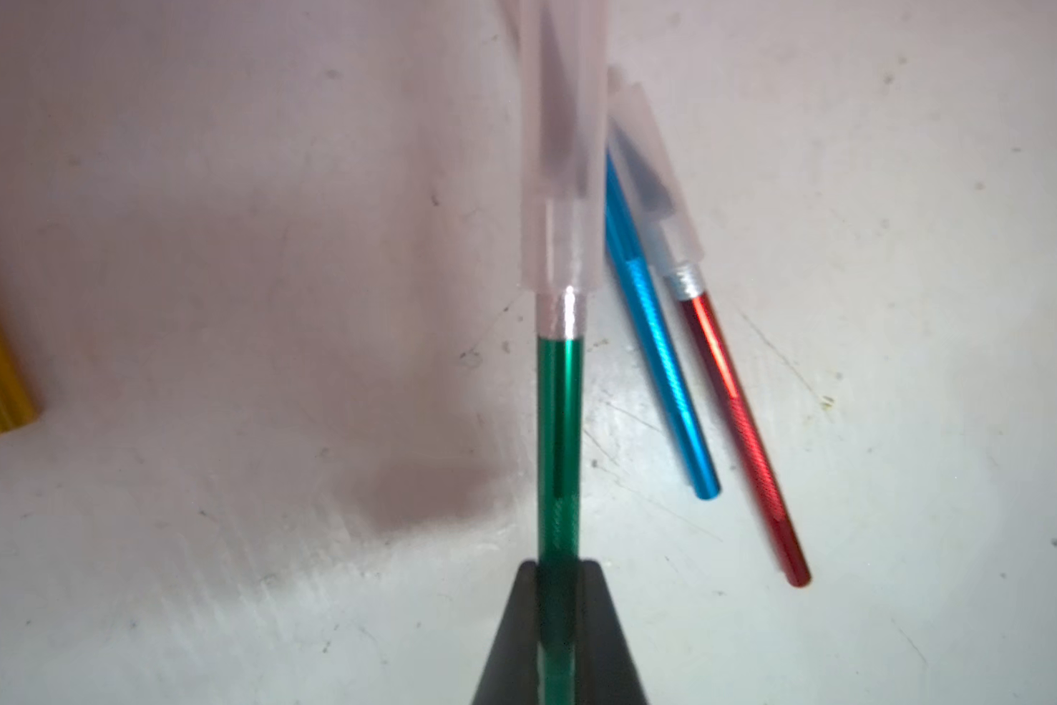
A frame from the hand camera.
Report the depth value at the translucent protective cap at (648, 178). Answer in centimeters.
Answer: 10.9cm
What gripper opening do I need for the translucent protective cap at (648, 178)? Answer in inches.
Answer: 0.5in
